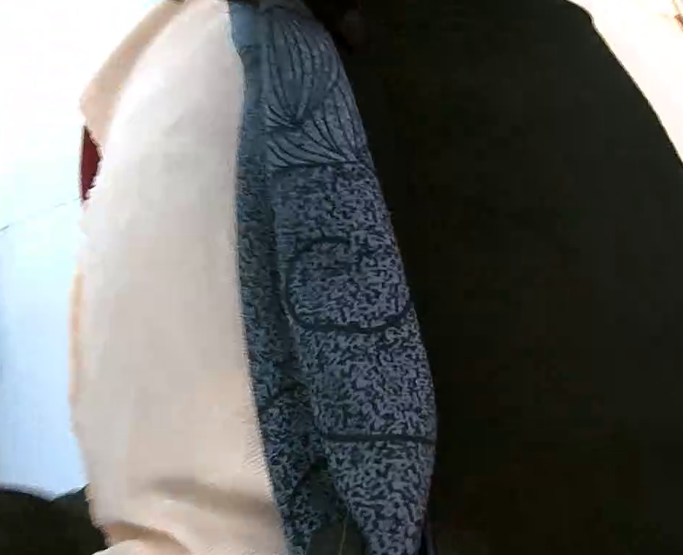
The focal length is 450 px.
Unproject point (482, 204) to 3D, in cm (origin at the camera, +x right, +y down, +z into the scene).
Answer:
(4.6, -2.6, 14.4)

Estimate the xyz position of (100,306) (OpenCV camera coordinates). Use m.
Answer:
(-0.080, 0.006, 0.135)

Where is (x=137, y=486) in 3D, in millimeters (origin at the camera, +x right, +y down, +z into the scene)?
(-66, 61, 120)

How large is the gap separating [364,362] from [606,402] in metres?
0.085

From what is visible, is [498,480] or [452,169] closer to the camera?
[498,480]

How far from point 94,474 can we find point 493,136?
18.4 centimetres

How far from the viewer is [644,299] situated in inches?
5.20

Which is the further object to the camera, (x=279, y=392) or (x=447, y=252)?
(x=447, y=252)

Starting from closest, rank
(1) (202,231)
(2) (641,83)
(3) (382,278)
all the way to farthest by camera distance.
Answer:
(3) (382,278) → (1) (202,231) → (2) (641,83)

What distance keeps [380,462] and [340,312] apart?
3.3cm

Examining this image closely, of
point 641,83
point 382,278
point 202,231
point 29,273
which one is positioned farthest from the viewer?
point 29,273

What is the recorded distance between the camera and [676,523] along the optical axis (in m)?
0.099

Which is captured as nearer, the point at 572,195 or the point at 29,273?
the point at 572,195

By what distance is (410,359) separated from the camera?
9.5cm

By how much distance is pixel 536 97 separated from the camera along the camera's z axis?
6.47 inches

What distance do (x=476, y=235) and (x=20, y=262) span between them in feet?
3.008

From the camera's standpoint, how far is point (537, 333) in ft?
0.425

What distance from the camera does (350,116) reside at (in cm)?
11.6

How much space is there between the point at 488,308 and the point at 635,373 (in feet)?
0.183

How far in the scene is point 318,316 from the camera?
0.323 ft

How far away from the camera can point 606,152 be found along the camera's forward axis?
15.6 centimetres

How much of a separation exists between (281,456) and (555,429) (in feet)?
0.268

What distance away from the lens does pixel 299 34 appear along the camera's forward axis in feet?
0.404
